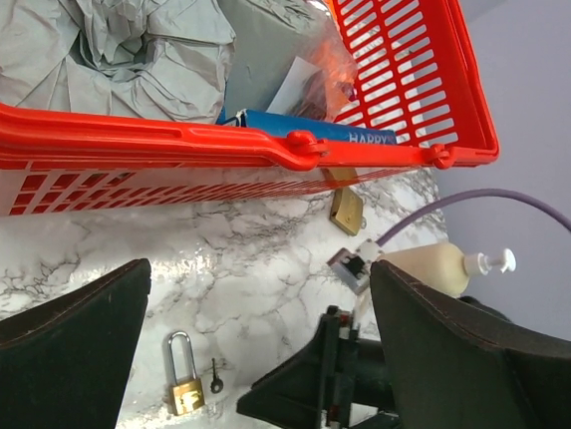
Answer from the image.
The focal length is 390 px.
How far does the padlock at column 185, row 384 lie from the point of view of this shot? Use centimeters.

~36.1 cm

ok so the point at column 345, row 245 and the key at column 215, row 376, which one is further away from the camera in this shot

the point at column 345, row 245

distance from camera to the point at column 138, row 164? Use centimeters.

~15.1 cm

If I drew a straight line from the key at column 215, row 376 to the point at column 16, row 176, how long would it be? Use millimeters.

~285 mm

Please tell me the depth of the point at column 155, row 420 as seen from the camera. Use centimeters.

~34.4 cm

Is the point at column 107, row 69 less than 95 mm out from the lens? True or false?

false

